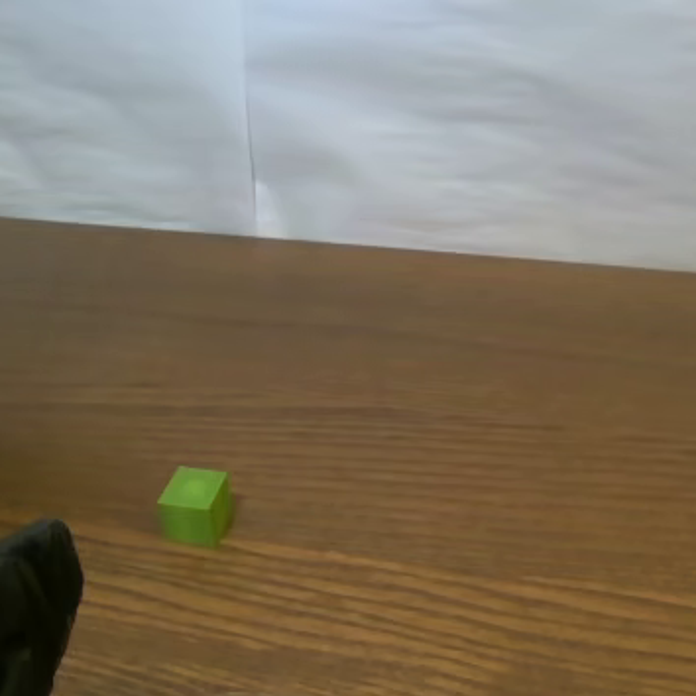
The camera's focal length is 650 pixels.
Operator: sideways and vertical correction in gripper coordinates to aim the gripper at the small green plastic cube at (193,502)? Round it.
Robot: You'd move 10 cm left and 13 cm down.
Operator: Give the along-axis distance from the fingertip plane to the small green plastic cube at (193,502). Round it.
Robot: Roughly 16 cm ahead of the tips.
